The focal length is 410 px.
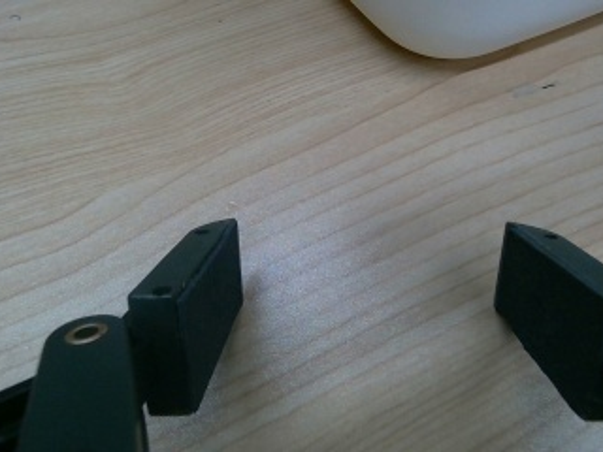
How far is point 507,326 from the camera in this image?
0.100 meters

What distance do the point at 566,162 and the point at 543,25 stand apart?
0.050m

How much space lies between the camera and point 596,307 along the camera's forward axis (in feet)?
0.197

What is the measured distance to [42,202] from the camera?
0.415 ft

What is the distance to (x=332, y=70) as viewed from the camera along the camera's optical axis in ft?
0.486

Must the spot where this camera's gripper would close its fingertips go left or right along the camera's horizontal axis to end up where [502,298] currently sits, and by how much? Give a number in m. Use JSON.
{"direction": "right", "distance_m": 0.032}

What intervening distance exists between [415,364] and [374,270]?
2.6 centimetres

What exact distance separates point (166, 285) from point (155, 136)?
0.269 ft

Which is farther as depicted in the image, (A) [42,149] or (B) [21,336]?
(A) [42,149]

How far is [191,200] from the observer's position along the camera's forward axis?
0.408 feet

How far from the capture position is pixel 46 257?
118 mm

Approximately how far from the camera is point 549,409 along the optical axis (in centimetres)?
9.0

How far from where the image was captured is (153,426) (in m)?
0.094

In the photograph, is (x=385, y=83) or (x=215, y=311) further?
(x=385, y=83)

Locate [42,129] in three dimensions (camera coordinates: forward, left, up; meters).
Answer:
(0.140, 0.085, 0.032)

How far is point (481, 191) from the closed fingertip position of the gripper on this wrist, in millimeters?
42

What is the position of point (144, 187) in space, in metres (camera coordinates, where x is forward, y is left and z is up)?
(0.127, 0.047, 0.012)

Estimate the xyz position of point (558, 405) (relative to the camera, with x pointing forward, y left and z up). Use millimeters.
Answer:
(90, -60, -42)

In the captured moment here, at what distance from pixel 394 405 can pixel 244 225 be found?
0.063 metres

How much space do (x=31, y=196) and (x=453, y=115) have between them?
0.444 feet

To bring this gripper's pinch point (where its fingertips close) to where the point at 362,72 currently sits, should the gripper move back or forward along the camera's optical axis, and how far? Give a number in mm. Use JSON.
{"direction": "forward", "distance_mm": 35}

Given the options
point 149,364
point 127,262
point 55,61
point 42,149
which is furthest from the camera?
point 55,61

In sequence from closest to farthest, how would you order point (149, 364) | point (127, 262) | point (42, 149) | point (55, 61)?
1. point (149, 364)
2. point (127, 262)
3. point (42, 149)
4. point (55, 61)

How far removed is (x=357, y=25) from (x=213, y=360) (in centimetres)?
13.8

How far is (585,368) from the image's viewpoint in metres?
0.062

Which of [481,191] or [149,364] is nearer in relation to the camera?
[149,364]

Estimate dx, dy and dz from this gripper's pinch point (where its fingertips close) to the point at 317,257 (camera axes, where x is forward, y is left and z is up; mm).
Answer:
(1, 13, -1)
